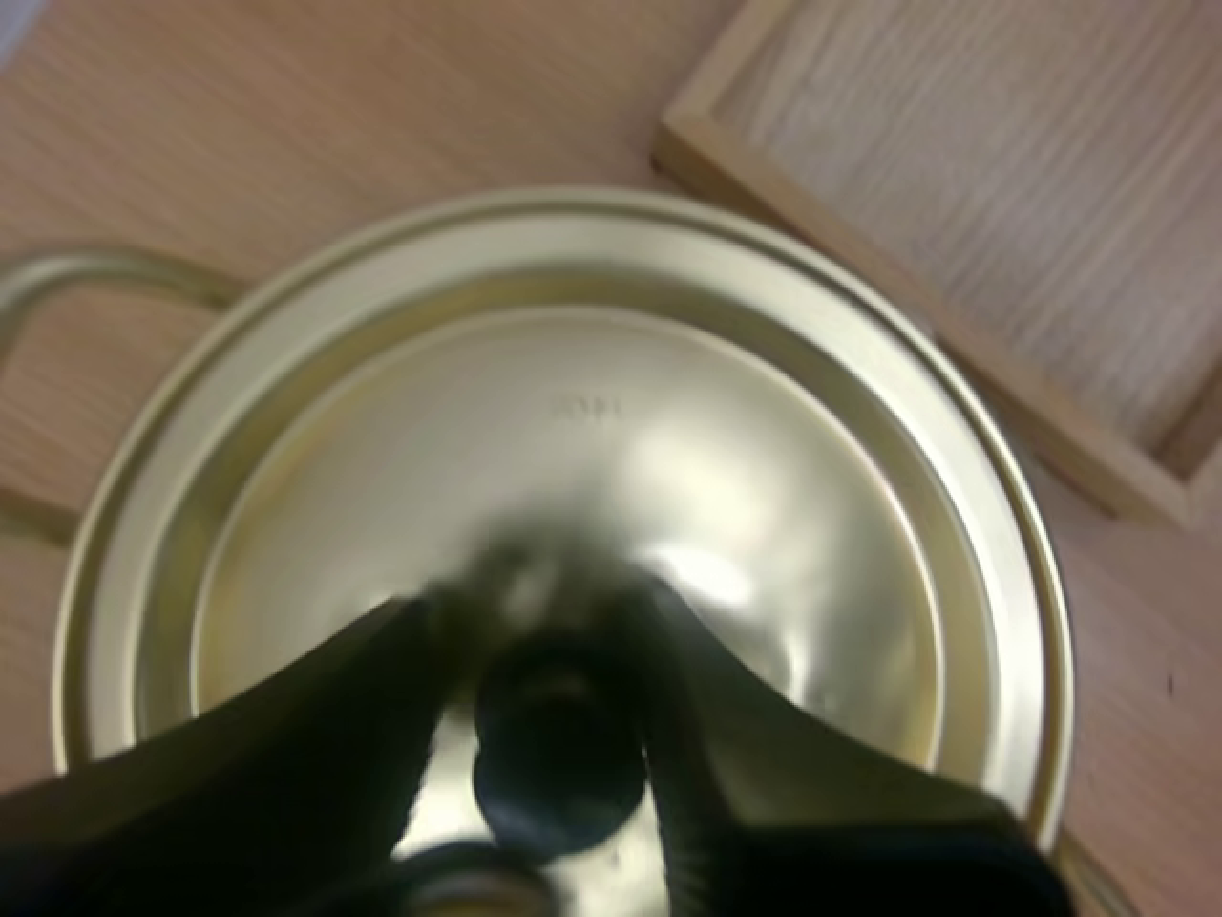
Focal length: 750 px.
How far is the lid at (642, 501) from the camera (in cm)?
13.0
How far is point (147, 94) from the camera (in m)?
0.19
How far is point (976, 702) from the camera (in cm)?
13.5
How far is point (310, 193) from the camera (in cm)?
19.1
